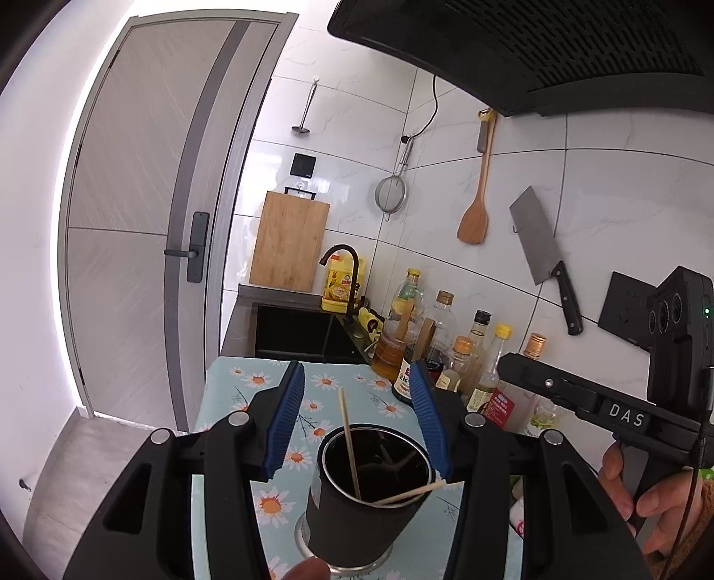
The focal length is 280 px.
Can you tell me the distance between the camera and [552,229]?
15.92 inches

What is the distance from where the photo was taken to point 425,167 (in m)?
0.841

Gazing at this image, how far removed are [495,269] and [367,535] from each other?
53.9 cm

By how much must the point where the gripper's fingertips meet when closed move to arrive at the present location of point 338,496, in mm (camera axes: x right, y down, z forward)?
(-16, 114, 38)

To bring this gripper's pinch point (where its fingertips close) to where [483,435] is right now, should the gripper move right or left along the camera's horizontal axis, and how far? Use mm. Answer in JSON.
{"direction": "right", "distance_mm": 38}

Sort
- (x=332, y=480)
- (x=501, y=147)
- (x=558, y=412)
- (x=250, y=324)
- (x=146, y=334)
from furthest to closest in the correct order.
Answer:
(x=146, y=334) → (x=250, y=324) → (x=501, y=147) → (x=558, y=412) → (x=332, y=480)

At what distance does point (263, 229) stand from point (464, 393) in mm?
867

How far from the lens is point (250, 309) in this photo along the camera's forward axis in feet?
3.016

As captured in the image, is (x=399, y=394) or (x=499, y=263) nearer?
(x=499, y=263)

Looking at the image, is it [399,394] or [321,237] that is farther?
[321,237]

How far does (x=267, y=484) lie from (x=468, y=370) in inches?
15.63

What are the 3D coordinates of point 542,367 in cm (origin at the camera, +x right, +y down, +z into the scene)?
(11.6, 4.3, 14.3)

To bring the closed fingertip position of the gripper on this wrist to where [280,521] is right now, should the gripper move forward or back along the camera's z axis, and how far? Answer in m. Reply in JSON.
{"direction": "forward", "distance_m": 0.117}

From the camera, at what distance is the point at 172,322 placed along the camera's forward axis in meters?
0.986

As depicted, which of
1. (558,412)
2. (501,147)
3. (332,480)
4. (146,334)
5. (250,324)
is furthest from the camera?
(146,334)

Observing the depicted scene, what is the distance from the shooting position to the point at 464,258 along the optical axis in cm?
63.8

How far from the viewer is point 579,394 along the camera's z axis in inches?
4.07

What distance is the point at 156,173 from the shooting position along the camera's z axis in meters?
0.789

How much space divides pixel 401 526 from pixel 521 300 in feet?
1.462

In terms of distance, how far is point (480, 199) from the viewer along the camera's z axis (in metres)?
0.585

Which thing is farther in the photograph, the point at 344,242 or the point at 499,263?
the point at 344,242

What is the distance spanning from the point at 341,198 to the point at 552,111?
831mm

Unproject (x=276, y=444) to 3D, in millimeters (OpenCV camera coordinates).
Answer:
(-26, 45, 75)

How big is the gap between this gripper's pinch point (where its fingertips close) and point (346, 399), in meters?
0.462

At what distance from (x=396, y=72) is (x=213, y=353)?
59.02 inches

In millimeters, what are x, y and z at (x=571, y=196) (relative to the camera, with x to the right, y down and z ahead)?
(381, -184, 360)

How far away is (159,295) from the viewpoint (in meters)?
0.937
